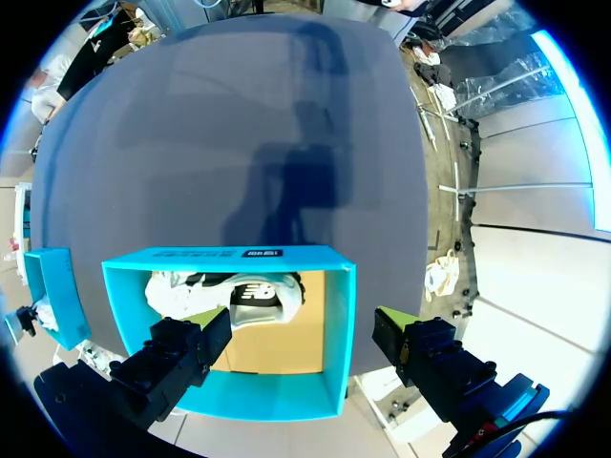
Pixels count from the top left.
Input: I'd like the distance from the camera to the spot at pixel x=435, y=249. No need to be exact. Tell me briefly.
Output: 125 centimetres or so.
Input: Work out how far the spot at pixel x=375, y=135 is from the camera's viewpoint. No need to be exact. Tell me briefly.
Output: Somewhere near 36 centimetres.
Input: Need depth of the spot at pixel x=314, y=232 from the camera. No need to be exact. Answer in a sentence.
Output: I'd say 36 centimetres.
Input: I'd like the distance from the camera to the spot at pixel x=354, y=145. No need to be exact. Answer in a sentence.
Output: It's roughly 35 centimetres from the lens.
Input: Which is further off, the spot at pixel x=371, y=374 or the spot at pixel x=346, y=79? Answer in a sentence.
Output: The spot at pixel x=371, y=374 is further away.
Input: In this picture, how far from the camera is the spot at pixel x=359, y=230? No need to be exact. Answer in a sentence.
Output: The depth is 37 centimetres.
